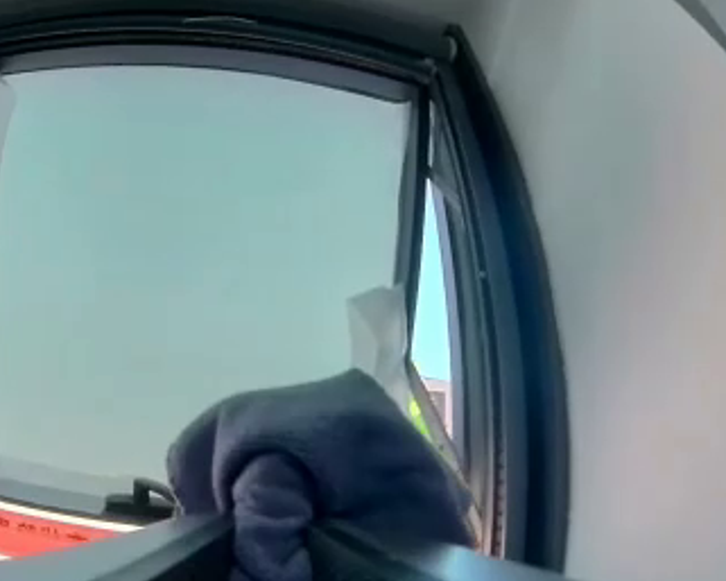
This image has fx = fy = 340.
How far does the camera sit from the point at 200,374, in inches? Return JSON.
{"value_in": 18.2}
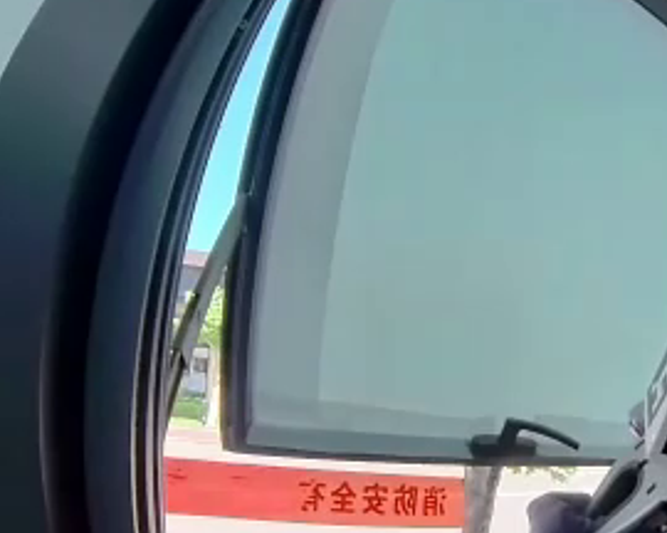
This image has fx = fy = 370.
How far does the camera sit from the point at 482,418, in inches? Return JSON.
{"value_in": 19.9}
